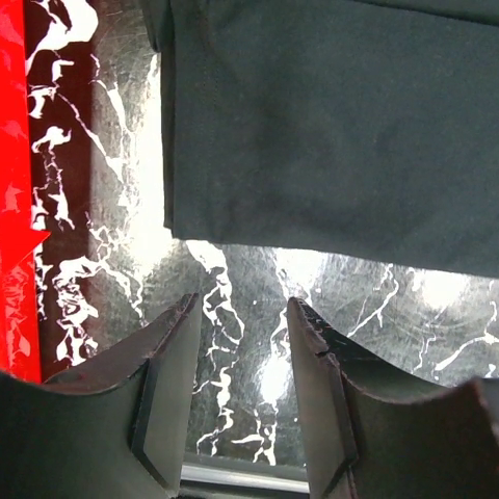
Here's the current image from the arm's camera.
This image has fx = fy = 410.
The black fabric at pixel <398, 135> sits 5 in from the gripper's fingertips.
